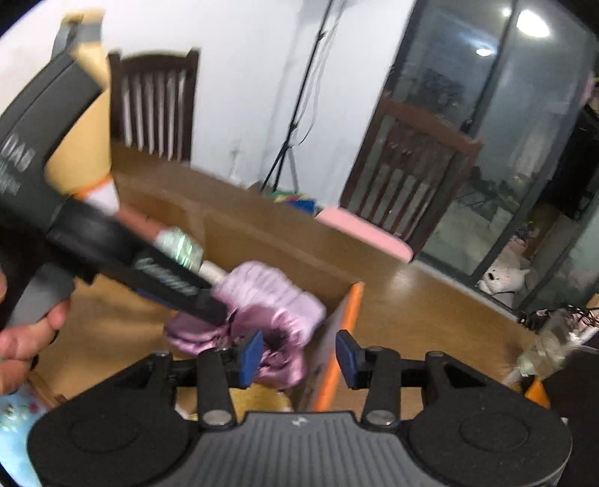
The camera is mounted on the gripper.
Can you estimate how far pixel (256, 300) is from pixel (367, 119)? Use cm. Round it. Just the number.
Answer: 156
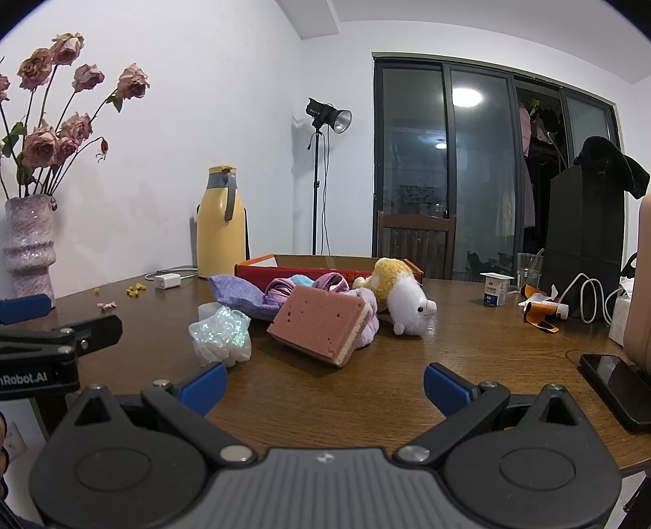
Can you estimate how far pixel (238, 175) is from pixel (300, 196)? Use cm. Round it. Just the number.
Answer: 84
